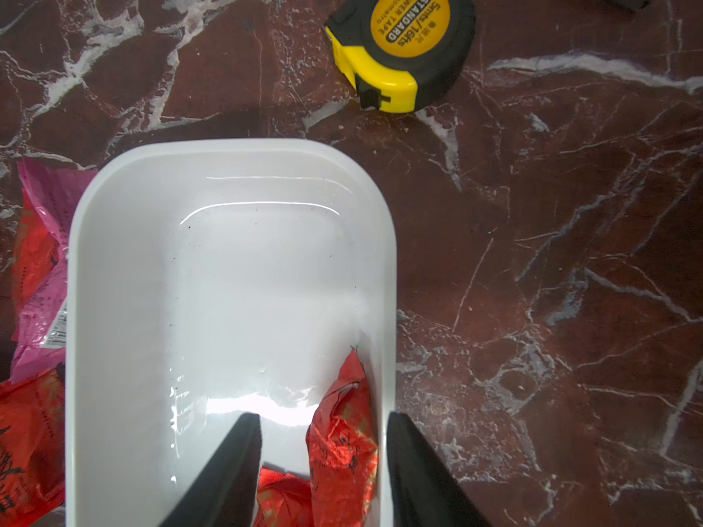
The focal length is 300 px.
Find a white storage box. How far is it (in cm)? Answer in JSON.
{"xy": [233, 258], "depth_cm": 20.7}
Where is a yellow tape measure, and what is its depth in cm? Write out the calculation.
Pixel: (400, 42)
Endpoints: (334, 56), (466, 56)
Apparent span = 466 − 334 = 132 px
True span ≈ 7.4 cm
Depth = focal length × true span ÷ apparent span = 300 × 7.4 ÷ 132 = 16.8 cm
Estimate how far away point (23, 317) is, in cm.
17.3
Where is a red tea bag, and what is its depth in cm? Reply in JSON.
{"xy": [342, 443], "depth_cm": 14.6}
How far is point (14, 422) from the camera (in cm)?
19.3
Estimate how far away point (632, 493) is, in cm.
17.8
